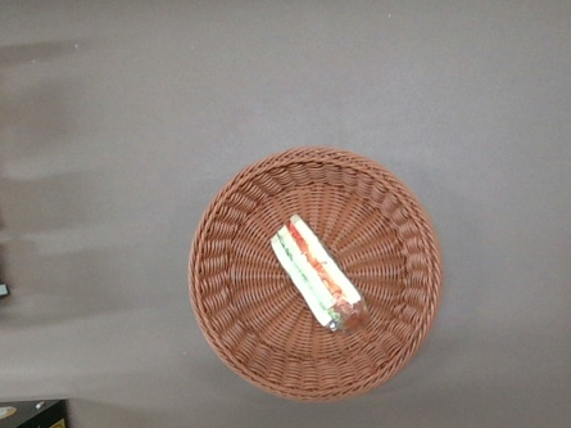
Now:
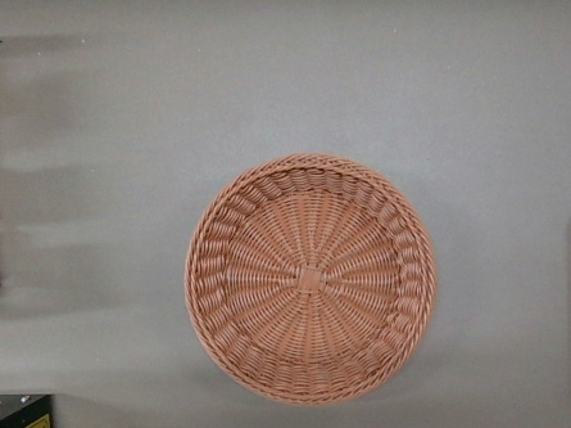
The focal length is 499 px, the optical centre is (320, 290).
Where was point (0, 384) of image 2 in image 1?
[16, 392]
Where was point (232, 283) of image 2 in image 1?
[237, 281]
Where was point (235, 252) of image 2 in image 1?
[238, 250]
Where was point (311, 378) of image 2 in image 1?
[320, 373]
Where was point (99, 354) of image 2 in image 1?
[110, 357]
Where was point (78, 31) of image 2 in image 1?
[71, 36]
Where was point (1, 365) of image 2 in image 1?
[16, 373]
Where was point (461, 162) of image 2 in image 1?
[463, 148]
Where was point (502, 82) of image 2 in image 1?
[502, 63]
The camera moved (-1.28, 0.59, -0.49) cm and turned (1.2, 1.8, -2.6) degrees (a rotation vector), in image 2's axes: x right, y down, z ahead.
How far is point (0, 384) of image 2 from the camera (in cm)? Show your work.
Same point in image 1: (16, 392)
Lens distortion: small
With the camera's turn undone = (16, 392) rotated by (-1.2, -1.8, 2.6) degrees = (-12, 390)
Parallax in x = -12 - 0 = -12 px
Pixels from centre = -12 - 320 = -332 px
Depth = (focal length × move right - pixels from centre × move ahead) / parallax = (499 × (-1.28) - (-332) × (-0.49)) / (-12) = (-638.72 - 162.68) / (-12) = -801.4 / (-12) = 66.8 cm
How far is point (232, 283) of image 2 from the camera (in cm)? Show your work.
Same point in image 1: (237, 281)
Lens distortion: small
With the camera's turn undone = (237, 281) rotated by (-1.2, -1.8, 2.6) degrees = (221, 287)
Parallax in x = 221 - 232 = -11 px
Pixels from centre = 221 - 320 = -99 px
Depth = (focal length × move right - pixels from centre × move ahead) / parallax = (499 × (-1.28) - (-99) × (-0.49)) / (-11) = (-638.72 - 48.51) / (-11) = -687.23 / (-11) = 62.5 cm
